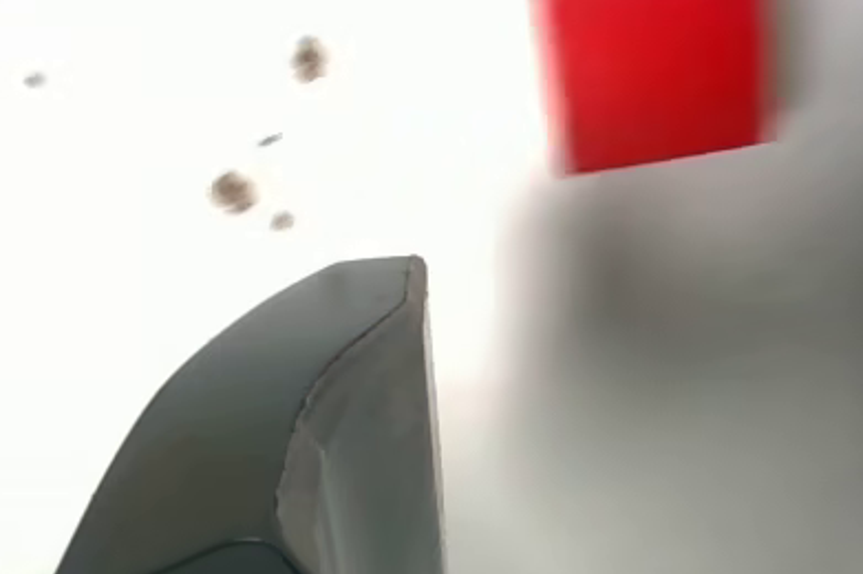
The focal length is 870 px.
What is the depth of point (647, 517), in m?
0.252
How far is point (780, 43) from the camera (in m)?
0.191
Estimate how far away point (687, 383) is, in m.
0.231
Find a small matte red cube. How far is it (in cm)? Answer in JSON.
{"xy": [652, 23], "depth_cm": 16.4}
